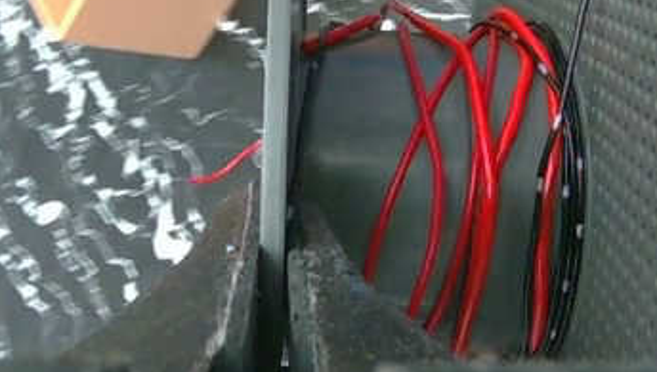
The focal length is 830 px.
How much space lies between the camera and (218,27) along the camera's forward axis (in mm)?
454

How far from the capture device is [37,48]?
0.587 meters

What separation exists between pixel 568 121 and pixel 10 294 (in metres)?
0.528

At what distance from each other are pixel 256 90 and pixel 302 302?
0.348m

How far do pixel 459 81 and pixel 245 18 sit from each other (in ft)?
0.923

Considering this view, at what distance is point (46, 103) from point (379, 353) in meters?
0.545

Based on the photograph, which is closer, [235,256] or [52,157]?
[235,256]

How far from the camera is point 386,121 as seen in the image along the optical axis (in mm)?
174

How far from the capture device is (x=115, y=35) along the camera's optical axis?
42.0 cm

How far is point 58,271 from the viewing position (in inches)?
22.20

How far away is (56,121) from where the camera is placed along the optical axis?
0.566 meters

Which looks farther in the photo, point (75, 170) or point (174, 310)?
point (75, 170)

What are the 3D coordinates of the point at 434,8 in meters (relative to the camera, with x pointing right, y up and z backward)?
(0.046, 0.078, -0.359)

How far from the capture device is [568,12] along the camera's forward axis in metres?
0.172

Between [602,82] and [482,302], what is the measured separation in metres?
0.052

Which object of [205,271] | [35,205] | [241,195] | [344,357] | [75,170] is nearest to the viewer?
[344,357]

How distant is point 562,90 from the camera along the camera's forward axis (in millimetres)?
174

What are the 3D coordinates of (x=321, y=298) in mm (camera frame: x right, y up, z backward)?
(-1, -12, -93)

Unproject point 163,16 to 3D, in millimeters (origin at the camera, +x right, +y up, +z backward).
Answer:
(-88, 90, -427)

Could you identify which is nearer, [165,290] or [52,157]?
[165,290]

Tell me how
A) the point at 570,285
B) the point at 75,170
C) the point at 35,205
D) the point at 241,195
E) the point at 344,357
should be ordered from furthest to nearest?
the point at 35,205, the point at 75,170, the point at 570,285, the point at 241,195, the point at 344,357

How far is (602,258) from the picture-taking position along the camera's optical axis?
160 millimetres

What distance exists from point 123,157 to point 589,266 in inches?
15.48
